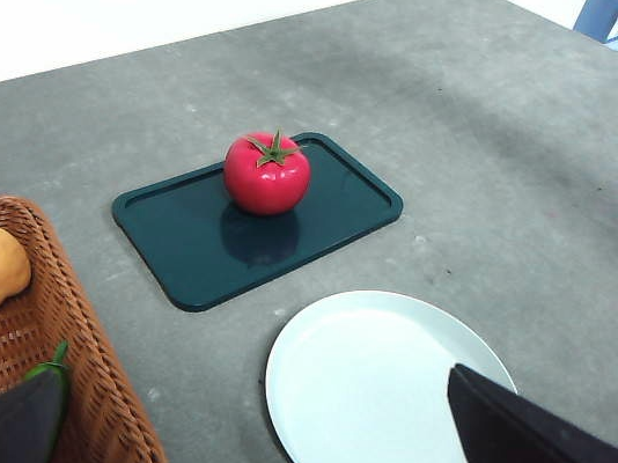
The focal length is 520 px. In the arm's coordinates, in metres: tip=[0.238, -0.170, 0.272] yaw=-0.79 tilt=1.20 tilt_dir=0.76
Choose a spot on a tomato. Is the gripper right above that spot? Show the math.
Tomato: pixel (267, 174)
Where the gripper would land: below the image
Offset right in the image ≈ 0.016 m
Offset up in the image ≈ 0.336 m
Image right, in the arm's axes = (cos(yaw), sin(yaw)) = (cos(-0.79), sin(-0.79)) = (0.704, -0.710)
Image up, in the arm's axes = (-sin(yaw), cos(yaw)) = (0.710, 0.704)
Move = offset right × image right + offset up × image up = 0.016 × (0.704, -0.710) + 0.336 × (0.710, 0.704) = (0.250, 0.225) m
New position = tip + move = (0.238, -0.170) + (0.250, 0.225) = (0.488, 0.055) m
Distance to move = √(0.250² + 0.225²) = 0.336 m
Lined up (within 0.02 m)? 0.336 ≥ 0.02, so no
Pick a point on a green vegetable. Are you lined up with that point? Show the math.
Green vegetable: pixel (60, 353)
Where the gripper would land: below the image
Offset right in the image ≈ -0.128 m
Offset up in the image ≈ 0.152 m
Image right, in the arm's axes = (cos(yaw), sin(yaw)) = (cos(-0.79), sin(-0.79)) = (0.704, -0.710)
Image up, in the arm's axes = (-sin(yaw), cos(yaw)) = (0.710, 0.704)
Move = offset right × image right + offset up × image up = -0.128 × (0.704, -0.710) + 0.152 × (0.710, 0.704) = (0.018, 0.198) m
New position = tip + move = (0.238, -0.170) + (0.018, 0.198) = (0.256, 0.028) m
Distance to move = √(0.018² + 0.198²) = 0.199 m
Lined up (within 0.02 m)? 0.199 ≥ 0.02, so no
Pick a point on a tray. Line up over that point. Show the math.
Tray: pixel (179, 243)
Where the gripper would land: below the image
Offset right in the image ≈ -0.064 m
Offset up in the image ≈ 0.300 m
Image right, in the arm's axes = (cos(yaw), sin(yaw)) = (cos(-0.79), sin(-0.79)) = (0.704, -0.710)
Image up, in the arm's axes = (-sin(yaw), cos(yaw)) = (0.710, 0.704)
Move = offset right × image right + offset up × image up = -0.064 × (0.704, -0.710) + 0.300 × (0.710, 0.704) = (0.168, 0.257) m
New position = tip + move = (0.238, -0.170) + (0.168, 0.257) = (0.406, 0.087) m
Distance to move = √(0.168² + 0.257²) = 0.307 m
Already lined up (within 0.02 m)? 0.307 ≥ 0.02, so no
